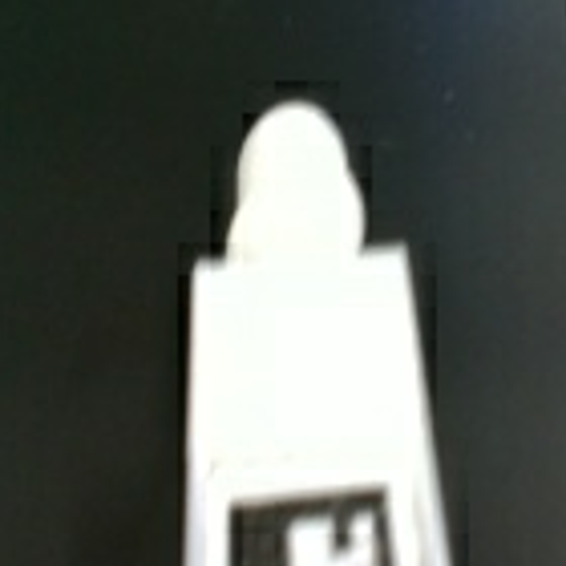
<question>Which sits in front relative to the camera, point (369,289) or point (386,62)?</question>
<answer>point (369,289)</answer>
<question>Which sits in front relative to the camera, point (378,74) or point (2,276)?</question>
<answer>point (2,276)</answer>
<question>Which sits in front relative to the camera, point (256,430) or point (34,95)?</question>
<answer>point (256,430)</answer>
